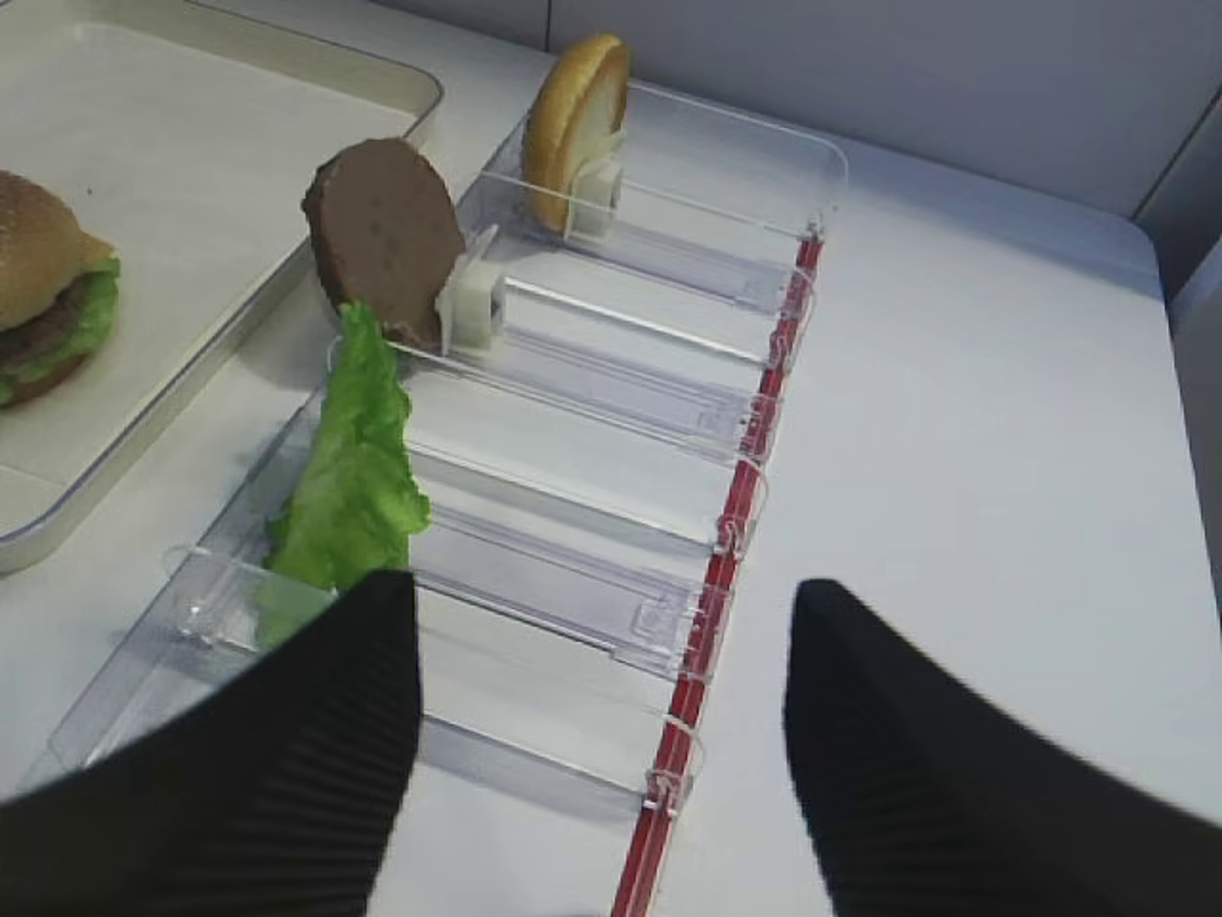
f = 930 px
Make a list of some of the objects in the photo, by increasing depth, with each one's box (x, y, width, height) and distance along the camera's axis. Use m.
- green lettuce leaf: [256, 304, 176, 344], 0.286 m
- hamburger: [0, 170, 118, 239], 0.351 m
- brown burger patty: [0, 275, 88, 99], 0.355 m
- green lettuce leaf: [0, 258, 120, 147], 0.377 m
- brown burger patty: [302, 139, 162, 213], 0.382 m
- beige tray: [0, 0, 441, 573], 0.507 m

